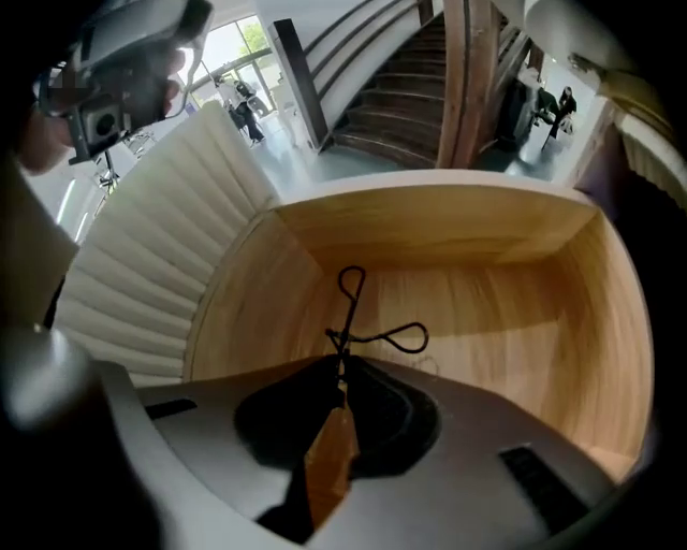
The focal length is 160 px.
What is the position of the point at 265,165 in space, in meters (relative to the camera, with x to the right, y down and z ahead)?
(-0.898, -1.237, 1.494)

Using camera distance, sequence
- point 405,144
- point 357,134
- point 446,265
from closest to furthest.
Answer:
point 446,265 < point 405,144 < point 357,134

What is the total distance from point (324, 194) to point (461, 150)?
847mm

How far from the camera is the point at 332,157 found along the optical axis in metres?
1.235

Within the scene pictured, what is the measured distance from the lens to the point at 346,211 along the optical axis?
10.4 centimetres

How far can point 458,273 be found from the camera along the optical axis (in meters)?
0.140

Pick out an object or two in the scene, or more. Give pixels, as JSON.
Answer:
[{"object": "ribbed white panel", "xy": [160, 235]}, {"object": "open wooden drawer", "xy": [429, 231]}]

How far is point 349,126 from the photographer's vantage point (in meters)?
1.168

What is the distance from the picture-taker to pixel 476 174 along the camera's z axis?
0.236ft

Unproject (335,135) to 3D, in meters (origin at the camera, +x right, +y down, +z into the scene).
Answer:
(-0.095, -1.265, 1.184)

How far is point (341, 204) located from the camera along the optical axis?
0.100 meters

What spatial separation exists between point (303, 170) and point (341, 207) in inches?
59.54

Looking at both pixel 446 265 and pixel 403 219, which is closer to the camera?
pixel 403 219

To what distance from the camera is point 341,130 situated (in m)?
1.168

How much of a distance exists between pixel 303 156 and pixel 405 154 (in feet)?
3.295

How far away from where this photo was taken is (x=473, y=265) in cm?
13.4

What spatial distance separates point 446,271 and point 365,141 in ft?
4.519

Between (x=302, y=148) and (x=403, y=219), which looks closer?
(x=403, y=219)
